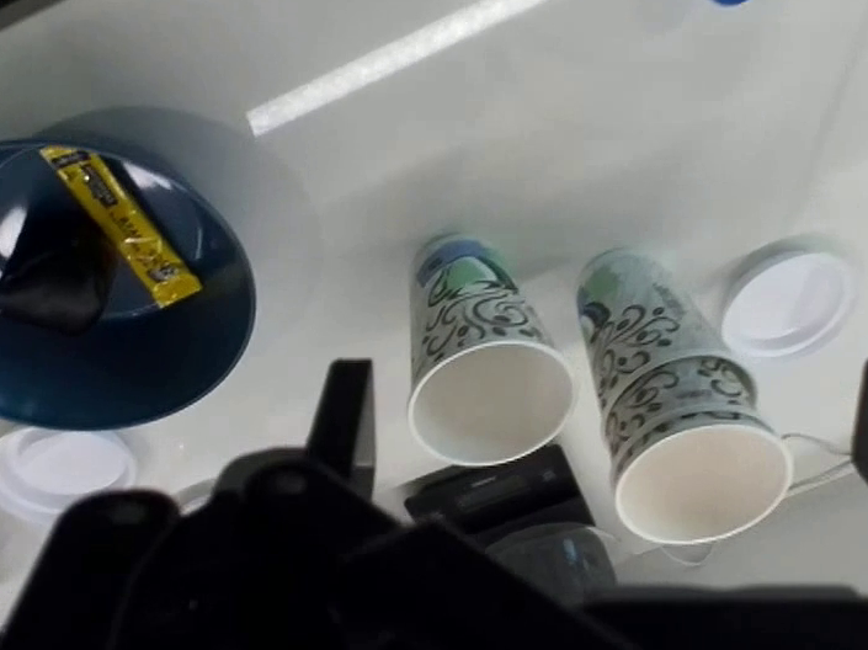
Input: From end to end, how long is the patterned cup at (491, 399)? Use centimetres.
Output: 11.8
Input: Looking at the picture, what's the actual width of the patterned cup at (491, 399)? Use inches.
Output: 2.9
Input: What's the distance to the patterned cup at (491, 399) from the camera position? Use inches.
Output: 18.2
